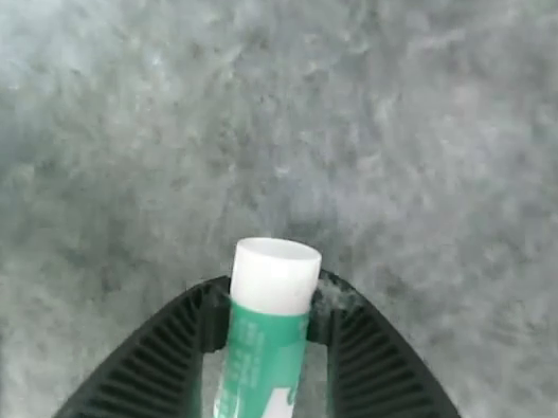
The depth at the green glue stick at (x=265, y=350) is 11.1 cm.
The camera is separated from the spot at (x=387, y=417) by 8.4 cm.
Going straight from the spot at (x=468, y=407) to the green glue stick at (x=265, y=350) covers 6.5 cm.
In this image, the depth of the spot at (x=272, y=402) is roughly 11.3 cm.
The distance from the camera to the spot at (x=468, y=407) is 13.3 cm.
The z-distance from the camera to the spot at (x=508, y=335) is 12.8 cm.
The estimated depth of the spot at (x=343, y=221) from the camera is 12.6 cm.
The spot at (x=387, y=417) lies at a distance from the spot at (x=508, y=335) of about 6.2 cm.
